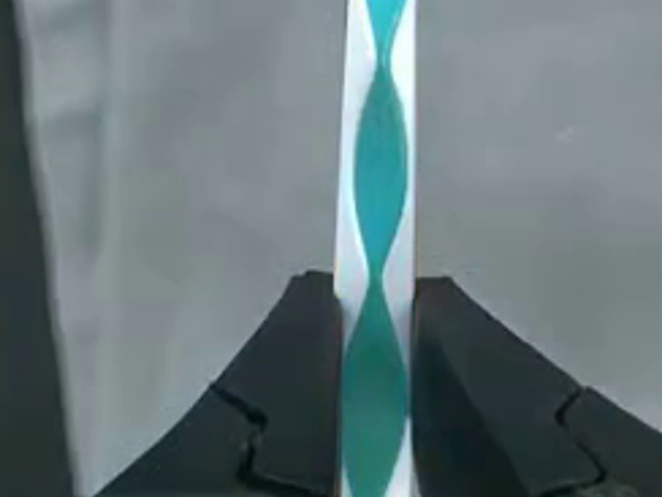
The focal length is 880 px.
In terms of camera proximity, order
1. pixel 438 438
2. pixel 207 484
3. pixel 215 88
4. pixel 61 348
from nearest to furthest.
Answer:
pixel 207 484 → pixel 438 438 → pixel 215 88 → pixel 61 348

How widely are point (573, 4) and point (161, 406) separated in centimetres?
8.9

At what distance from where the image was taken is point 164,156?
0.435 ft

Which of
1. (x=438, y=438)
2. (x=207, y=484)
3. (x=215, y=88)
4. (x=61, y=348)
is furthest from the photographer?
(x=61, y=348)

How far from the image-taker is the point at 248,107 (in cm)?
12.9

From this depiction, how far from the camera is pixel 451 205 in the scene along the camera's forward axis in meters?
0.130

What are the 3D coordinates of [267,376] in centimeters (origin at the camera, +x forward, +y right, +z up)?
(7.9, -0.6, -1.1)

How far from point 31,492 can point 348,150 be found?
0.342 ft

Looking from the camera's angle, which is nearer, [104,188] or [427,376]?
[427,376]

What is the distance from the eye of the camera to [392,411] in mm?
107

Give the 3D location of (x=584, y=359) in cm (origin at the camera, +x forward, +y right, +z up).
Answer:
(13.5, 3.8, -1.6)

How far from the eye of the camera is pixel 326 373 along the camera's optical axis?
0.260 ft

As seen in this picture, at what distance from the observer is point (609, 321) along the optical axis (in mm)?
133

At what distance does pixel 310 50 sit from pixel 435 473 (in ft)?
0.210

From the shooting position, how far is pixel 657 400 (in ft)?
0.445

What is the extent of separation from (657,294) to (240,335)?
0.207ft

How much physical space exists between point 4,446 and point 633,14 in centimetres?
13.0

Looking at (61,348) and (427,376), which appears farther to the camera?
(61,348)

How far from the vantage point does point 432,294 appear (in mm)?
99

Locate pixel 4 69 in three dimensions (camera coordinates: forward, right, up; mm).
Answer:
(139, -53, 29)

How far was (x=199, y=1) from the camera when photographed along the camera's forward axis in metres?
0.124

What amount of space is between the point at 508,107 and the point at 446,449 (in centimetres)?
5.8

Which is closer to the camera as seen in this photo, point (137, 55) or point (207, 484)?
point (207, 484)
